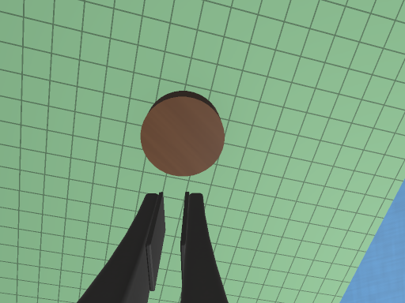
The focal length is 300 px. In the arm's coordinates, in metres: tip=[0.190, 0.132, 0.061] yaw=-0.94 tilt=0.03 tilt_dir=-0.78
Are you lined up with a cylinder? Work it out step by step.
Cylinder: pixel (182, 134)
Going straight down, the gripper lands at: (180, 148)
Gap right in the image ≈ 0.002 m
Gap up in the image ≈ 0.008 m
Image right, in the arm's axes = (cos(yaw), sin(yaw)) = (cos(-0.94), sin(-0.94)) = (0.590, -0.808)
Image up, in the arm's axes = (-sin(yaw), cos(yaw)) = (0.808, 0.590)
Move = gap right × image right + gap up × image up = 0.002 × (0.590, -0.808) + 0.008 × (0.808, 0.590) = (0.008, 0.003) m
Target = tip + move = (0.190, 0.132) + (0.008, 0.003) = (0.198, 0.135) m
Distance to move = √(0.008² + 0.003²) = 0.009 m
Lined up (within 0.02 m)? 0.009 < 0.02, so yes
